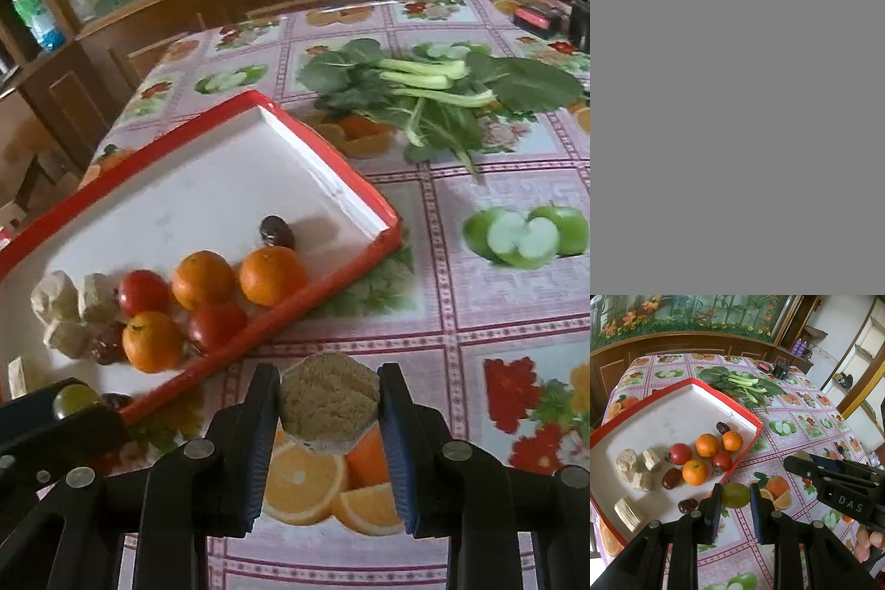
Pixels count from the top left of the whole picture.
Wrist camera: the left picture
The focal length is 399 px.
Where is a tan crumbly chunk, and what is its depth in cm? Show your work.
Location: (330, 405)
Edges: (279, 397), (378, 408)
Size in pixels = sqrt((378 - 279)**2 + (408 - 397)**2) = 100 px
Physical size ~ 2.7 cm
Distance = focal length * physical size / size in pixels = 399 * 2.7 / 100 = 10.8 cm
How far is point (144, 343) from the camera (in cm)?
19.7
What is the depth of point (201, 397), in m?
0.212
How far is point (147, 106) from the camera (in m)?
0.394
